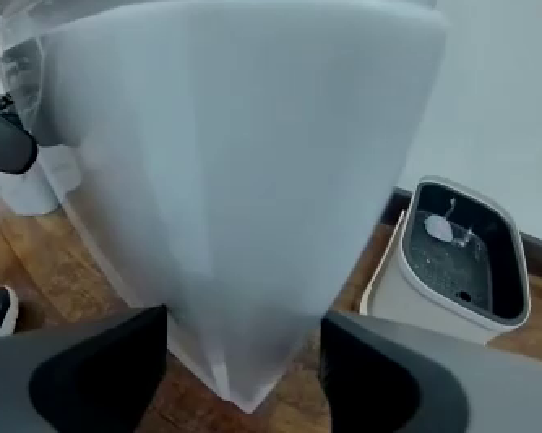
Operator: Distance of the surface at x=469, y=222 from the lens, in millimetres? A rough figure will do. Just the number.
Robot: 352
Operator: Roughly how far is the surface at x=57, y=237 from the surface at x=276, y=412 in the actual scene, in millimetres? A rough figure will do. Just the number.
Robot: 539
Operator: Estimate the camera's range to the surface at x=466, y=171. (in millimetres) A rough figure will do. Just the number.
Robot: 361
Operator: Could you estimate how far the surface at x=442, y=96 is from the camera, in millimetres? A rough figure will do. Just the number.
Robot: 315
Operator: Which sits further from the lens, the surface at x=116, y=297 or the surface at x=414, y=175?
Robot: surface at x=414, y=175
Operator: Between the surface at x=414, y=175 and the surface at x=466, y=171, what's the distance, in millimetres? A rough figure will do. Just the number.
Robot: 92
